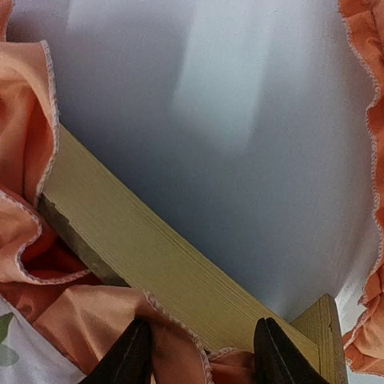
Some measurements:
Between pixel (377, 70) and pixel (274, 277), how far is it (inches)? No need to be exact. 6
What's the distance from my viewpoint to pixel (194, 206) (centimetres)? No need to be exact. 19
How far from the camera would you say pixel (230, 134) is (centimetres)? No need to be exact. 17
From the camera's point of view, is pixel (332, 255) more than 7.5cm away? Yes.
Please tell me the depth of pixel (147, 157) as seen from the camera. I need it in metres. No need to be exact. 0.20
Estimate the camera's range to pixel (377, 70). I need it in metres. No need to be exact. 0.12
